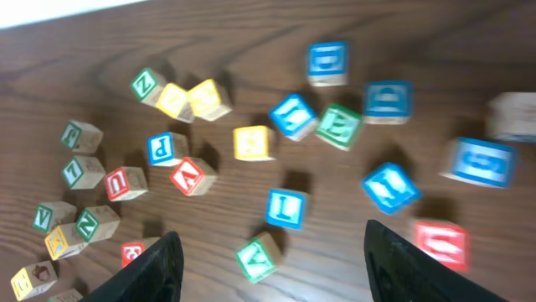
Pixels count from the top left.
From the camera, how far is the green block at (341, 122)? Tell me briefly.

Approximately 23.0 cm.

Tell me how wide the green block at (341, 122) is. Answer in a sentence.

It's about 3.3 cm across.

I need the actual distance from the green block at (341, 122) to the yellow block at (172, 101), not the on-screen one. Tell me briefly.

Estimated: 17.5 cm.

